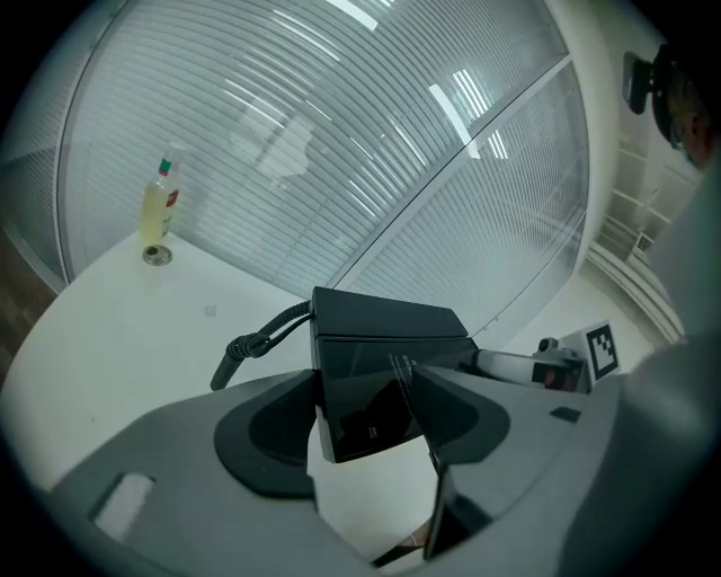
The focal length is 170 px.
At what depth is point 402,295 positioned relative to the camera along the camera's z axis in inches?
25.25

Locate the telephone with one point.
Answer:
[383, 362]

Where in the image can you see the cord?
(256,340)

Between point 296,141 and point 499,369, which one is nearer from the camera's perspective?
point 499,369

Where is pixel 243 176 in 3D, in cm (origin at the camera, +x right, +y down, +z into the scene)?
(-25.5, -24.2, 28.5)

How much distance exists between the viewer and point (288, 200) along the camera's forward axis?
348 millimetres

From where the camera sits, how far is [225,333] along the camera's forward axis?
251mm

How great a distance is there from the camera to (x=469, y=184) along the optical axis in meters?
0.418

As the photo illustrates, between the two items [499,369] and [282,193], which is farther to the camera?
[282,193]

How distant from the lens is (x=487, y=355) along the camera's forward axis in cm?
13.3

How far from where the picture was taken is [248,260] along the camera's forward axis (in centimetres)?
40.6

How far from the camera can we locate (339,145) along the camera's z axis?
0.303 meters

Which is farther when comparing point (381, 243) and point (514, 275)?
point (514, 275)

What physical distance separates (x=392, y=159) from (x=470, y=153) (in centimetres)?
21.7

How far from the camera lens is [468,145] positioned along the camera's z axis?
0.320 m

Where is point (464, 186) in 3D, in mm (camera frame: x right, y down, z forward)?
(308, -304, 420)

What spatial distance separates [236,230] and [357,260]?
0.323 meters

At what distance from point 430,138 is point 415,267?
1.281 feet

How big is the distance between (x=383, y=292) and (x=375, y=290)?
3.5 centimetres
